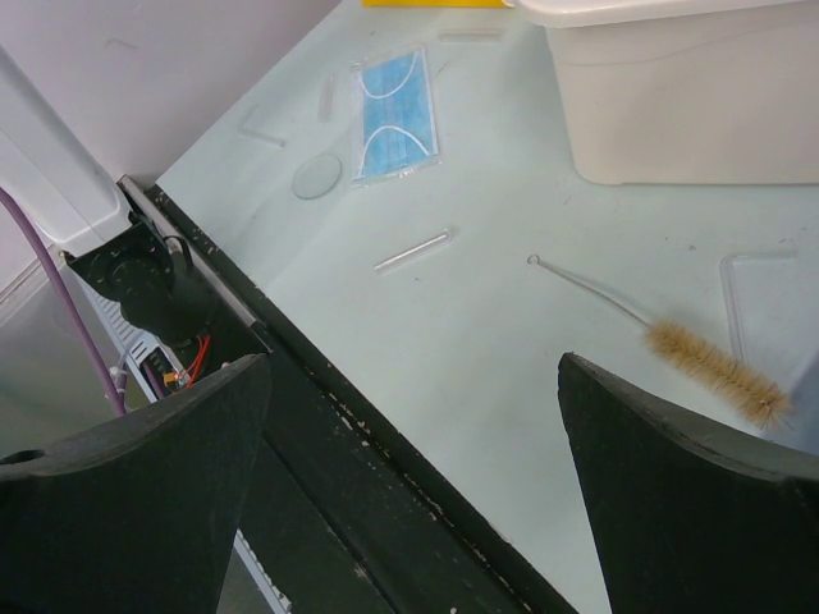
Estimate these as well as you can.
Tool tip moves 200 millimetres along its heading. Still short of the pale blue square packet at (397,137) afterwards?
Yes.
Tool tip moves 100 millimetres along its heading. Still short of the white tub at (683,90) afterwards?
Yes.
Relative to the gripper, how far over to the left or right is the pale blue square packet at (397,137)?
Left: 0.7 inches.
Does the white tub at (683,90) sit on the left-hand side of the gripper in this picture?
No.
